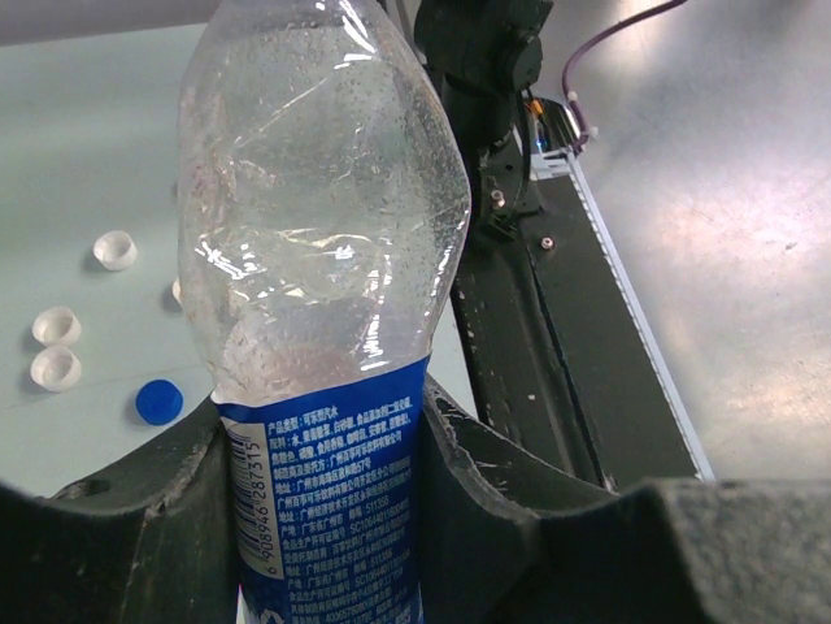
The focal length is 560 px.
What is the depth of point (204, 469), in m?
0.08
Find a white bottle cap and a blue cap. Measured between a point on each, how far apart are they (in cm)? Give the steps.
White bottle cap: pixel (55, 367), depth ≈ 40.5 cm
Blue cap: pixel (159, 402), depth ≈ 38.3 cm
Gap in the image plane ≈ 8.7 cm
Depth gap = 40.5 − 38.3 = 2.2 cm
Distance = √(gap in the image plane² + depth gap²) = √(8.7² + 2.2²) = 9.0 cm
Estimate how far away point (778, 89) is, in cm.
52.2
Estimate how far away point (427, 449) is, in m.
0.09
